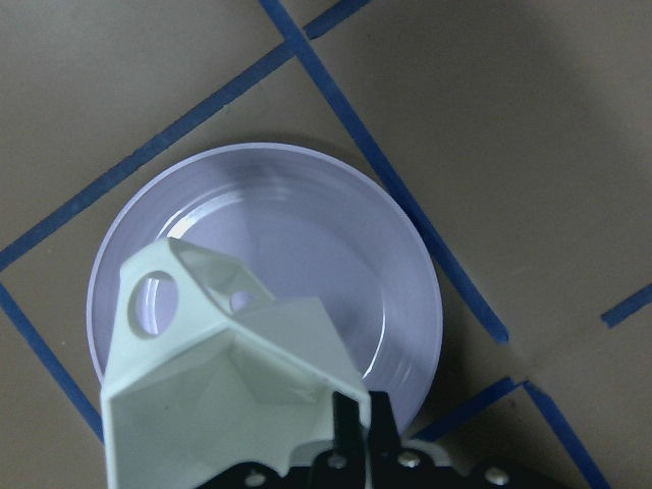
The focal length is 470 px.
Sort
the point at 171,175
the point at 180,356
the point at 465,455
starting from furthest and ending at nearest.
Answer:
the point at 465,455 → the point at 171,175 → the point at 180,356

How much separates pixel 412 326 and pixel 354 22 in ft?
0.565

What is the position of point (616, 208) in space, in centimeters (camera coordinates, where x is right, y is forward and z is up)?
(16.1, 26.4, 2.0)

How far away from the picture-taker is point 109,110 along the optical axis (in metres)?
0.271

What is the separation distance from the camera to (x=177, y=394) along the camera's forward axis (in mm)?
177

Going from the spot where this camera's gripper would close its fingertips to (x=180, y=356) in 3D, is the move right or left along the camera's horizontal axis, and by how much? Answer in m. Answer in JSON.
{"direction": "left", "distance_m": 0.068}

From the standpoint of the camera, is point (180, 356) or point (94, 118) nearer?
point (180, 356)

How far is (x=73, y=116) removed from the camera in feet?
0.894

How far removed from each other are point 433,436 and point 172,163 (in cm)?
22.3

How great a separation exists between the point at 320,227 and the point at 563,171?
0.458 ft

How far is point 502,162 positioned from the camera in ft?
0.866

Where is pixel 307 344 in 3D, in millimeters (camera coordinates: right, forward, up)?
(-9, 190, -41)

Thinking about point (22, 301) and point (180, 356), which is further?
point (22, 301)

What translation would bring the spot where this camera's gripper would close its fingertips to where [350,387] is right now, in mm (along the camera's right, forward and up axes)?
(-5, -5, 11)

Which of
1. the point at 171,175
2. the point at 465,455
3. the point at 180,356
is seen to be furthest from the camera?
the point at 465,455

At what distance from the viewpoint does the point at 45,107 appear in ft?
0.894

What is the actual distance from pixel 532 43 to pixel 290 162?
147 millimetres

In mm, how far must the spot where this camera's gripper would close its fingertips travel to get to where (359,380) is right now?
12

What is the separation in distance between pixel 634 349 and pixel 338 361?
0.195 meters

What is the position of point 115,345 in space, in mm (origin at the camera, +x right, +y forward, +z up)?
(-86, 188, -41)

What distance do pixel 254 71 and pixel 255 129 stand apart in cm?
3.2

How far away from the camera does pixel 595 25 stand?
254mm

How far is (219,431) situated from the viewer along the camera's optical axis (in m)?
0.189

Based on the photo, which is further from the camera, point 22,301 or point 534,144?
point 22,301

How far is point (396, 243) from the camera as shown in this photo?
26.0 centimetres

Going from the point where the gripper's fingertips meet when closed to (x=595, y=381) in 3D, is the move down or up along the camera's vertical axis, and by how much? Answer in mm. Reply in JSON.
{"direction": "down", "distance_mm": 22}

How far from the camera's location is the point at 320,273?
10.71 inches
